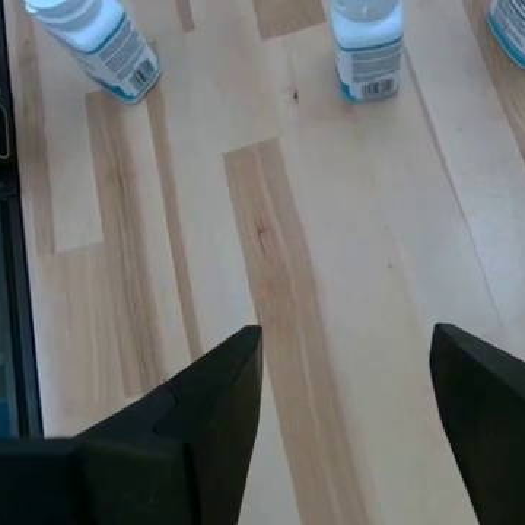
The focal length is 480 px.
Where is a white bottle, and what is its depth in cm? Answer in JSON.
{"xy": [362, 51], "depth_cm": 25.3}
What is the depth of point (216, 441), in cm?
6.9
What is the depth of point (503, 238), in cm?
27.0
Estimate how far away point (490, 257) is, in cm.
26.9
